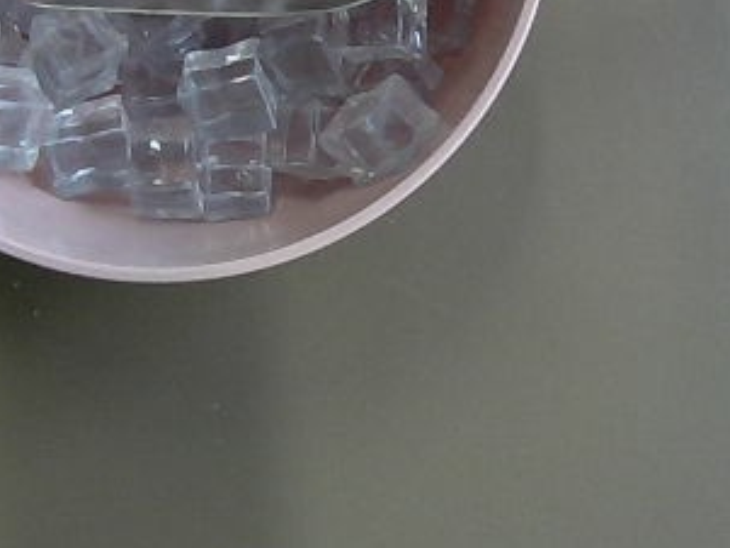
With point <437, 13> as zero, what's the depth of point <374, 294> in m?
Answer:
0.057
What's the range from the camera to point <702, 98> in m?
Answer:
0.376
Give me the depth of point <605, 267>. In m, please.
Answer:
0.379
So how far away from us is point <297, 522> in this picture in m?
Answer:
0.386
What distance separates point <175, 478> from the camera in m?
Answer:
0.387
